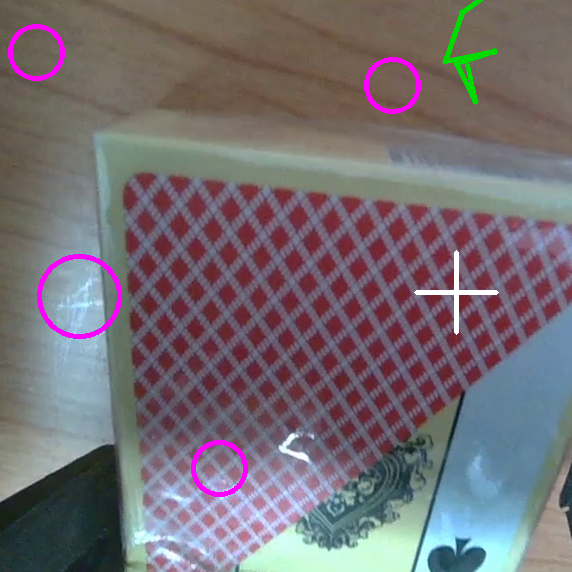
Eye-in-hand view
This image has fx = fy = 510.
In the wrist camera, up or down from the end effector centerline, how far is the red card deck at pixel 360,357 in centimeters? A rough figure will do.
up by 4 centimeters
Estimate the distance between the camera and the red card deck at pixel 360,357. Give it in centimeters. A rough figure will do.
7 centimeters
